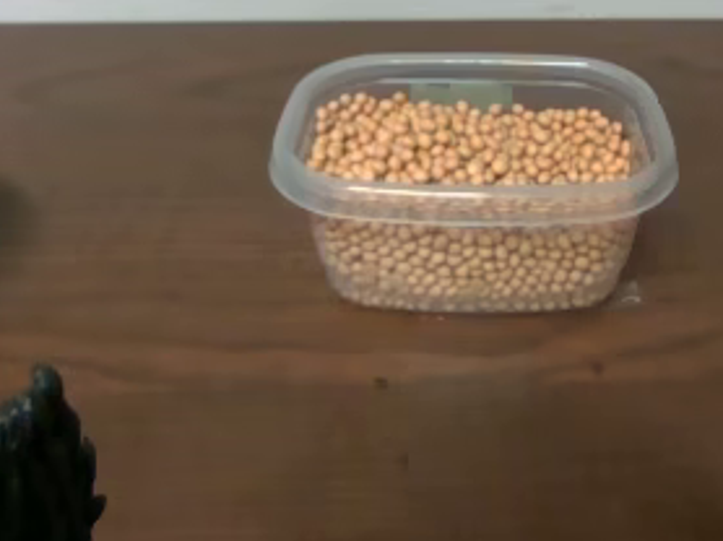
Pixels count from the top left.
Is a rightward sweep from the image centre the one that risks meeting the beans? Answer: Yes.
If only the right half of the picture were kept, would the beans be cropped out? Answer: No.
